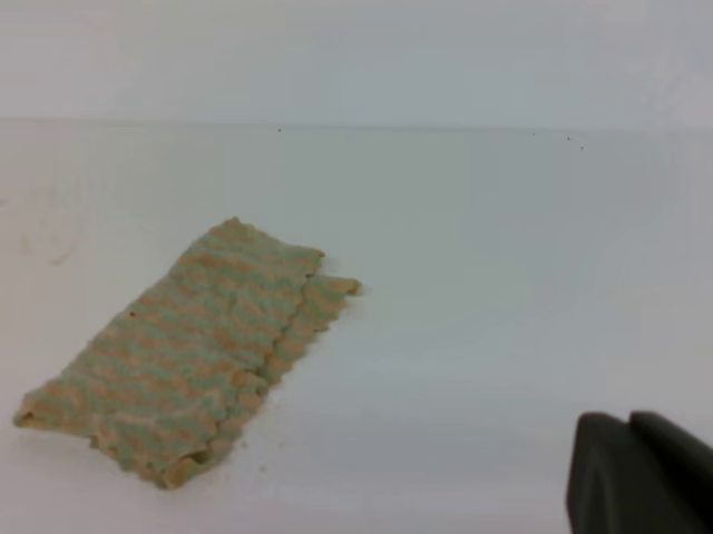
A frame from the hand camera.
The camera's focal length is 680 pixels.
From the lens, point column 320, row 116 is about 64.0 cm away.
From the lens, point column 624, row 185 is about 56.7 cm away.
From the lens, point column 381, row 117 is about 63.4 cm away.
From the lens, point column 228, row 26 is about 62.2 cm away.
From the lens, point column 498, row 416 is about 36.4 cm away.
From the lens, point column 449, row 473 is about 33.5 cm away.
